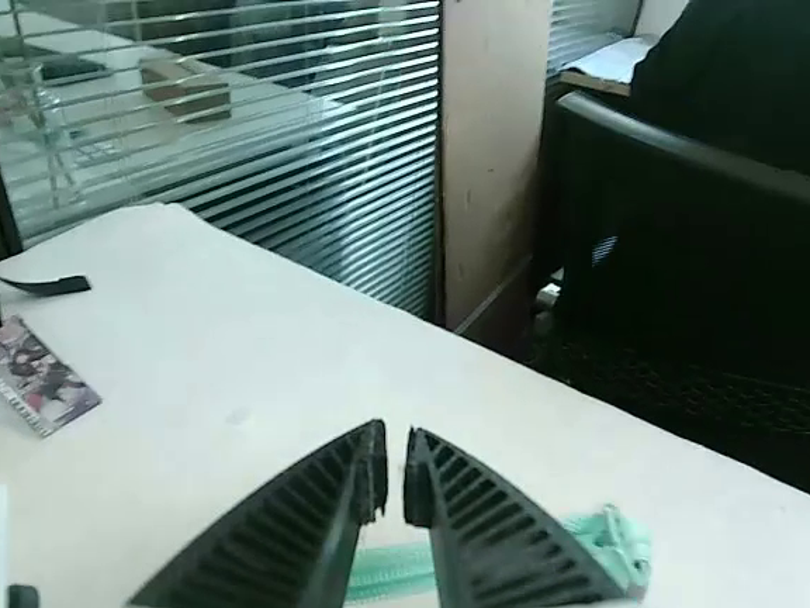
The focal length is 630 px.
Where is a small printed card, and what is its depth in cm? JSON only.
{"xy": [33, 386], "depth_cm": 45.3}
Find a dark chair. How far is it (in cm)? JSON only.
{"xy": [722, 283], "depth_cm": 60.8}
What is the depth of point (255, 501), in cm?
10.7
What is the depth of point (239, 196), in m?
0.946
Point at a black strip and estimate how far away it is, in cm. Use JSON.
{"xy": [47, 286], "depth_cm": 55.6}
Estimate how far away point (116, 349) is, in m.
0.499
